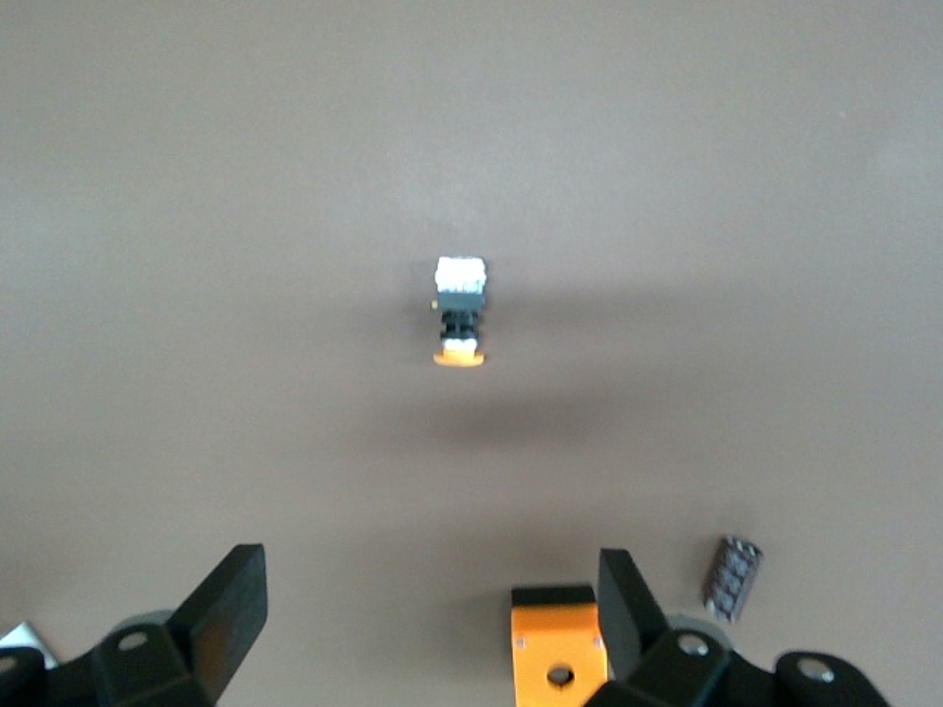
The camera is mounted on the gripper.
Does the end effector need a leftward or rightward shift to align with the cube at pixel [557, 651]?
right
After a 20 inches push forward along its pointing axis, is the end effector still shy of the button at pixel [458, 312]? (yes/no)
no
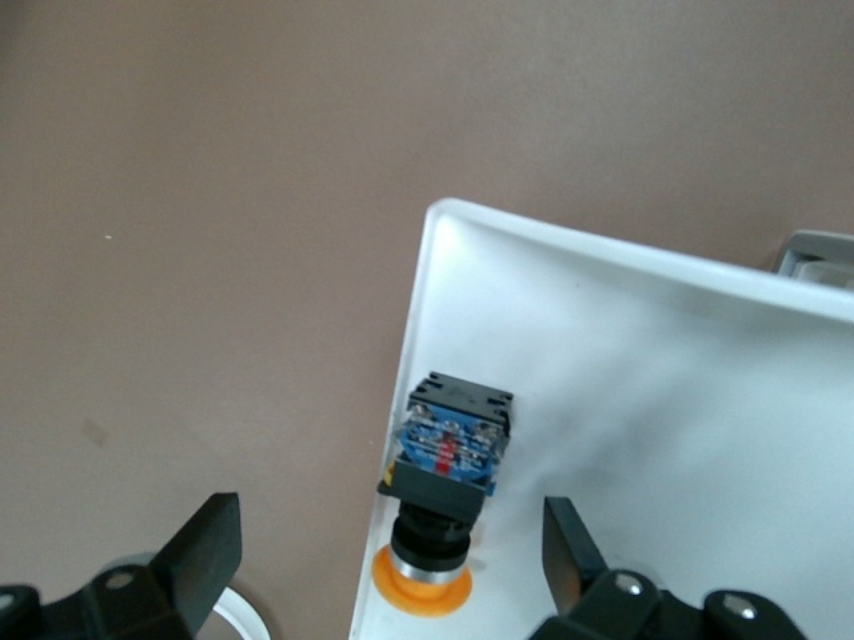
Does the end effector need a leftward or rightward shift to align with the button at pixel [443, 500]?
right
